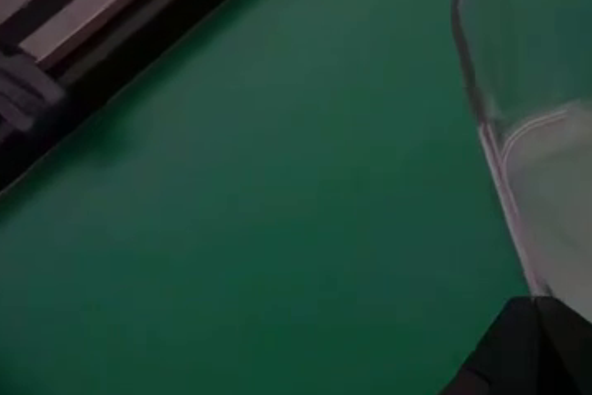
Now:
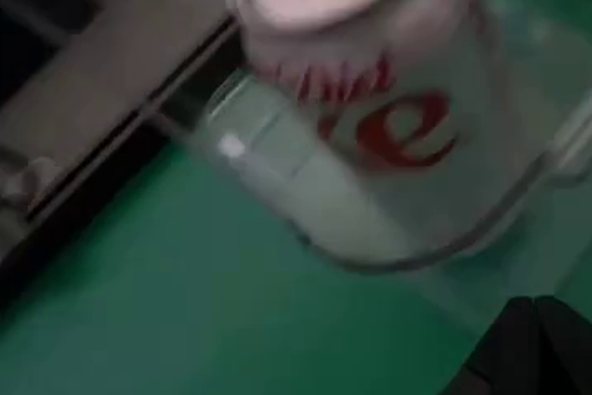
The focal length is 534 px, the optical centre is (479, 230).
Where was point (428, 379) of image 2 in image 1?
hidden
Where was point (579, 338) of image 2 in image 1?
on the gripper
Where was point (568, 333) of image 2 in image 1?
on the gripper
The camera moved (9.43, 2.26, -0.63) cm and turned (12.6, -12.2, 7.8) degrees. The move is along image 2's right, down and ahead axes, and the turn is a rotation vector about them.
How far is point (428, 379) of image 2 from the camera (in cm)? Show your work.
Same point in image 1: hidden, so can't triangulate
Depth ≈ 21.5 cm
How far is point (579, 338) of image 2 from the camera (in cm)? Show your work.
Same point in image 1: it moves with the camera, so can't triangulate
Depth ≈ 8.4 cm
